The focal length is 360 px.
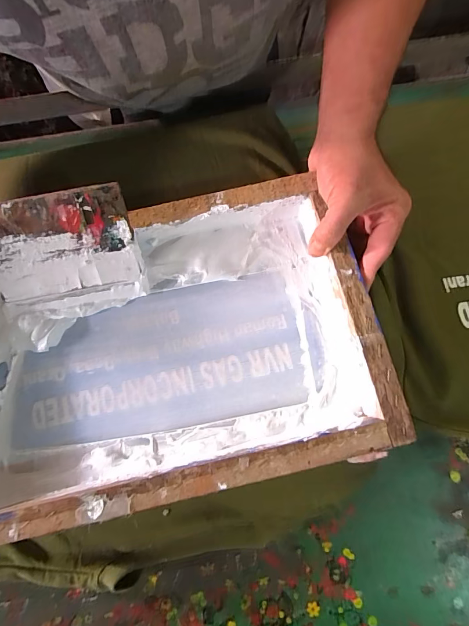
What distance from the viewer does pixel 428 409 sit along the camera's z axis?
1.246ft

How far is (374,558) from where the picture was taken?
14.58 inches

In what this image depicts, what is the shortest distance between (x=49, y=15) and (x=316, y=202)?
274mm

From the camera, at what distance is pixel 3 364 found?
0.358 meters

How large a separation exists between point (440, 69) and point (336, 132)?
34.1 cm

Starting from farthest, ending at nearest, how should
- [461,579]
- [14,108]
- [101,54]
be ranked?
[14,108] > [461,579] > [101,54]

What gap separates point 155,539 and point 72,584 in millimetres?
81

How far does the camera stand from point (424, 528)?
381mm

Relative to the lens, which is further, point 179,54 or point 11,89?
point 11,89

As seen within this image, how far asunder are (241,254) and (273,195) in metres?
0.069

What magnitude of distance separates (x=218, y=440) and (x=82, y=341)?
0.565 ft

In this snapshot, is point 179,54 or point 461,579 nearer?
point 179,54

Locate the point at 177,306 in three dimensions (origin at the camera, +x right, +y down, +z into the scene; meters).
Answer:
(-0.061, -0.007, 0.376)

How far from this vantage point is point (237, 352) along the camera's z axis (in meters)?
0.373

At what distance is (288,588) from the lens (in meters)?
0.360

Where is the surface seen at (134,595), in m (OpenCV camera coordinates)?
(-0.097, 0.269, 0.348)

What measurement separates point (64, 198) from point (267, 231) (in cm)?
21.1

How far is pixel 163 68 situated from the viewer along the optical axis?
13.10 inches

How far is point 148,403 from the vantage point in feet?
1.174

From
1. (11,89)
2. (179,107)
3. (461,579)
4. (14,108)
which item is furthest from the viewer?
(11,89)

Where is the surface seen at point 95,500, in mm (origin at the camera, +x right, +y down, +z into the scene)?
(-118, 156, 300)

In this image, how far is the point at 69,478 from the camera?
1.112 ft

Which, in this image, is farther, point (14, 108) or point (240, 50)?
point (14, 108)
